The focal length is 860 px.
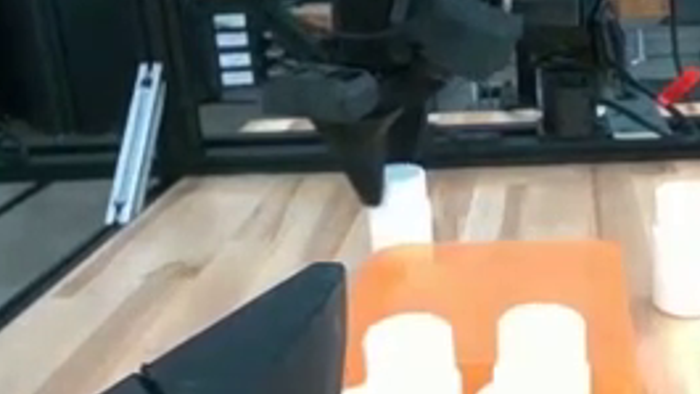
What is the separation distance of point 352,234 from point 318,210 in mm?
67

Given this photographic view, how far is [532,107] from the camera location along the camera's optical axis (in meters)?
0.828

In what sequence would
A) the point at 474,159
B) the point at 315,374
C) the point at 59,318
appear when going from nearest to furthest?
the point at 315,374 → the point at 59,318 → the point at 474,159

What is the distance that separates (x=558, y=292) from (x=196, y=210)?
0.391 meters

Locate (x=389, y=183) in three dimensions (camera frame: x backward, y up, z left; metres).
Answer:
(-0.546, 0.009, -0.027)

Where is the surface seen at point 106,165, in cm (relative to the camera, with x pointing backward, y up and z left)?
(-86.4, 3.1, 22.6)

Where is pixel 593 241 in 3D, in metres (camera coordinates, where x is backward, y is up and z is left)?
(-0.426, -0.023, -0.124)

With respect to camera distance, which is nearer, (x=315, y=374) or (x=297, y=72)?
(x=315, y=374)

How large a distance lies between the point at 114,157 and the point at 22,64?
326.6 centimetres

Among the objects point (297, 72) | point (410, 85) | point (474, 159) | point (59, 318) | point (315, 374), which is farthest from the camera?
point (474, 159)

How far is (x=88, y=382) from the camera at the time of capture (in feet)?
1.639

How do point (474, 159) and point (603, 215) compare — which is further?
point (474, 159)

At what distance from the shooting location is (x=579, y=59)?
72.3 centimetres

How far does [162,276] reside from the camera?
24.60 inches

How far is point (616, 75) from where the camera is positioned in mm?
732

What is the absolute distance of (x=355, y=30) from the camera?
19.26 inches

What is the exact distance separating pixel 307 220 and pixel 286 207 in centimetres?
4.4

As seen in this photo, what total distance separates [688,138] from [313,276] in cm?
69.5

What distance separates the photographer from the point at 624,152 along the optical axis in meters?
0.733

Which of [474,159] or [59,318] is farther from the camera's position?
[474,159]

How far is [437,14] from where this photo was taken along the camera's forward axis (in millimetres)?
481

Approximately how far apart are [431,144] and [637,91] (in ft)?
0.643

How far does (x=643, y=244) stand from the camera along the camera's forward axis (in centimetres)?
57.5
